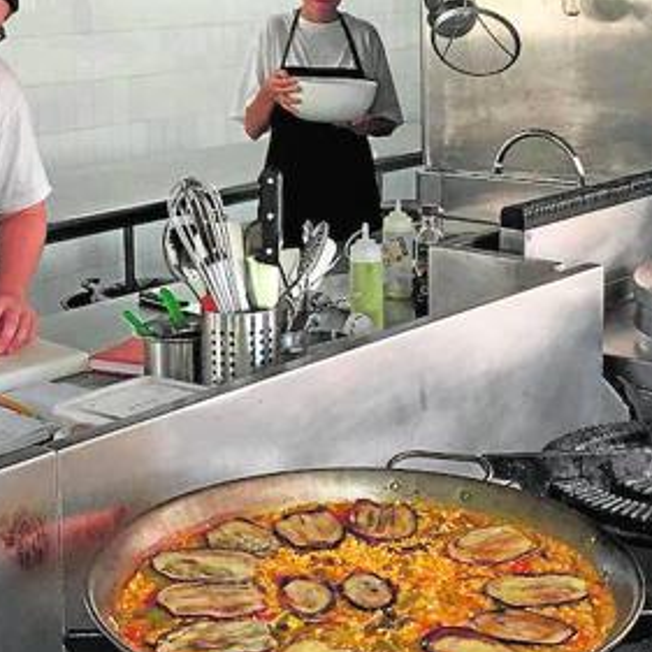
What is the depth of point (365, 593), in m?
1.652
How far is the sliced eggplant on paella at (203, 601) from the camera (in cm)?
159.2
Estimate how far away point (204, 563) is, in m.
1.652
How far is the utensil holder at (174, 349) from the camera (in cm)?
237.7
